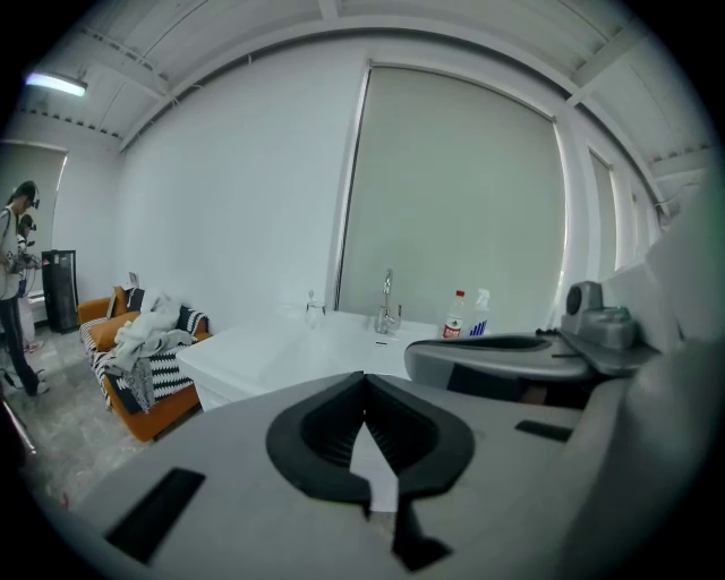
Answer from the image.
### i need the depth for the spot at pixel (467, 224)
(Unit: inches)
around 31 in

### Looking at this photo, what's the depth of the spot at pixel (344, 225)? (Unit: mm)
around 854 mm

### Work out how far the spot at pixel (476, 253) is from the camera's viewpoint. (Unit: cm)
around 82 cm

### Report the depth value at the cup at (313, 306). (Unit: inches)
around 26 in

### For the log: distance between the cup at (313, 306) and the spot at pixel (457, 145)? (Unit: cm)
around 116 cm

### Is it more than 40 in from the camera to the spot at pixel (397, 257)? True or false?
false

